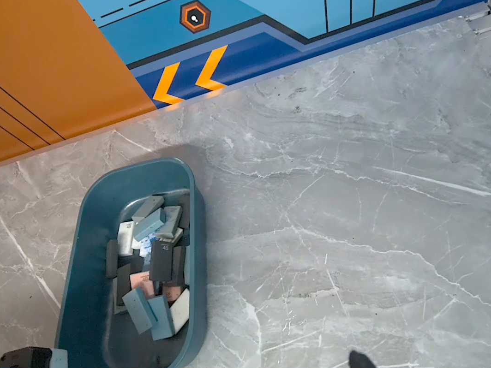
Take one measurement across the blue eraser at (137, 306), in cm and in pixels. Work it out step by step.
Actual span ≈ 4.4 cm
Opposite edges: (130, 291), (148, 328)
Apparent span = √((148 - 130)² + (328 - 291)²) = 41 px
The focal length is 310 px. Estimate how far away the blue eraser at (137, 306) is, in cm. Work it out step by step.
Depth = focal length × actual span / apparent span = 310 × 4.4 / 41 = 33.3 cm
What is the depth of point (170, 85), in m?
0.543
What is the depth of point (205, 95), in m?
0.555
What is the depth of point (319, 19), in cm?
48.2
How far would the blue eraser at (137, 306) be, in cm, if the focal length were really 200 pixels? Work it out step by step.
Depth = focal length × actual span / apparent span = 200 × 4.4 / 41 = 21.5 cm
